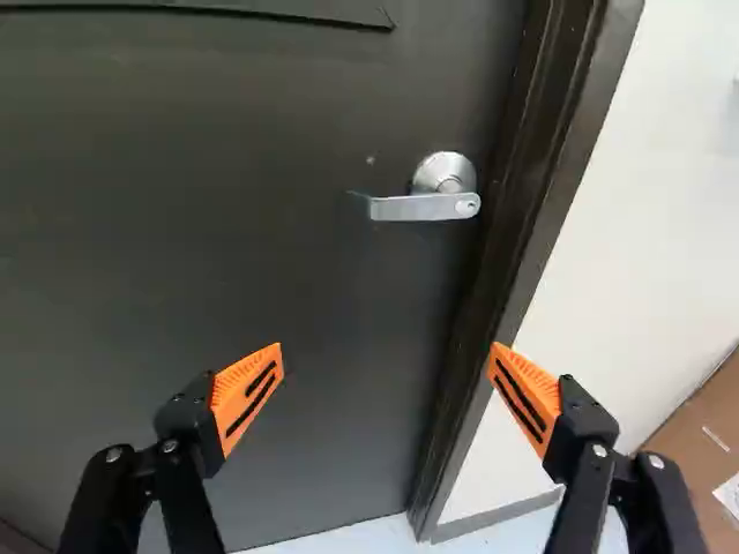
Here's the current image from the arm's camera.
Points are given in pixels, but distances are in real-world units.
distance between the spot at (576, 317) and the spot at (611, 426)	14 inches
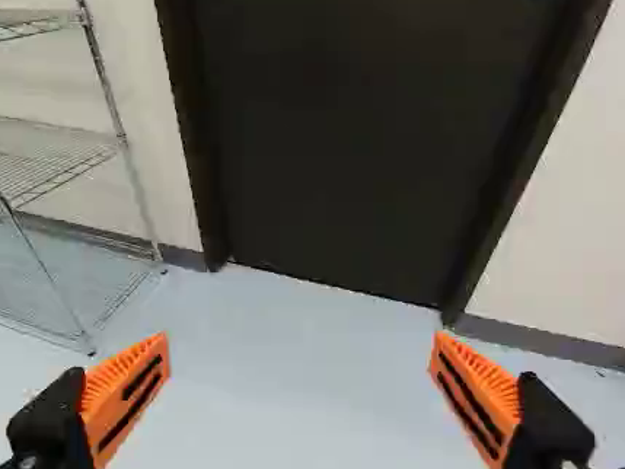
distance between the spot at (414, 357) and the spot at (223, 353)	24 inches
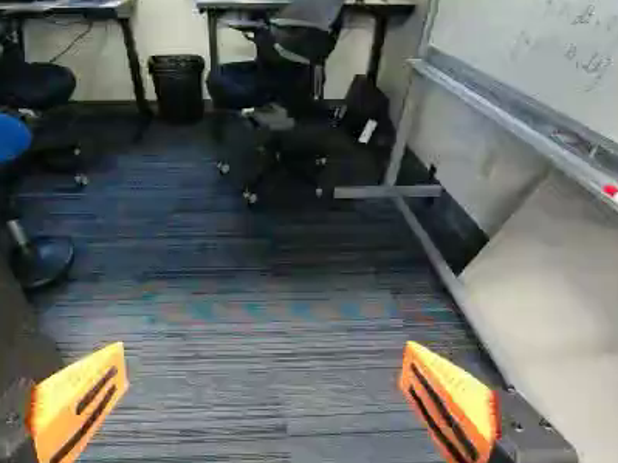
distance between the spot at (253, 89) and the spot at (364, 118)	42 inches
